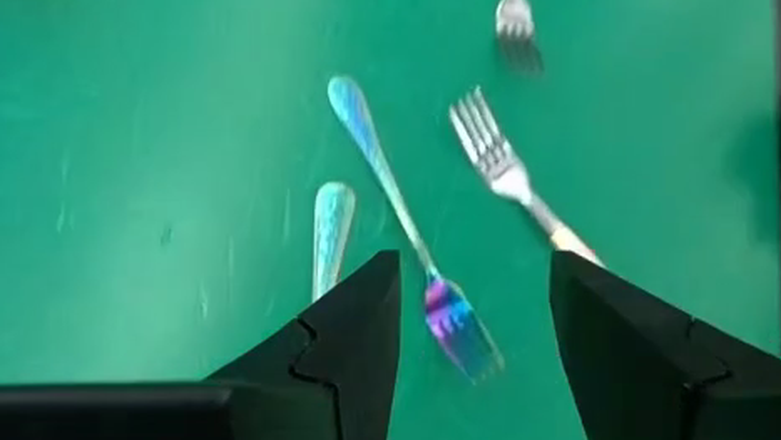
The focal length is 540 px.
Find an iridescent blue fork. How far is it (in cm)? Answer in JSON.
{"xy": [452, 320], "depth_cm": 28.0}
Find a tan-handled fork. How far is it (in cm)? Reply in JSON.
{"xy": [497, 164], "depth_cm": 31.5}
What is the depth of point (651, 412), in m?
0.068
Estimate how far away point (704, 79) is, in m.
0.375
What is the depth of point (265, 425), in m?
0.041
